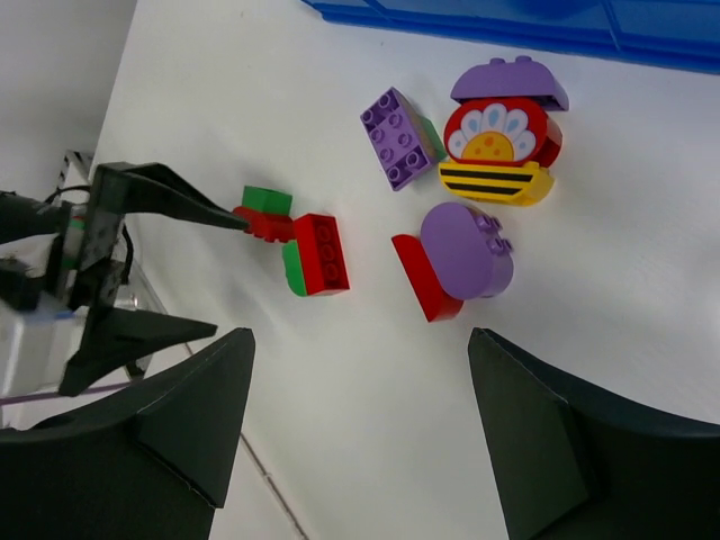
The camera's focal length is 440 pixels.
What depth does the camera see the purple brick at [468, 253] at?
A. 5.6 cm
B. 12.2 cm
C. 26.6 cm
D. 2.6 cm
C.
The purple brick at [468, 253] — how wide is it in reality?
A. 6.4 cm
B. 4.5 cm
B.
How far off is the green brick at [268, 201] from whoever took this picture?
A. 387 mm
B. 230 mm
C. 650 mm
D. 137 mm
A.
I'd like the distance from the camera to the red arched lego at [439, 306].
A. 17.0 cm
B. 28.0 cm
B.
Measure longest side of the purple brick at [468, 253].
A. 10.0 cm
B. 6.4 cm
B.
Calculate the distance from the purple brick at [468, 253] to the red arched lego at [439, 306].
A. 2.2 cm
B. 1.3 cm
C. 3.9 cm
C.
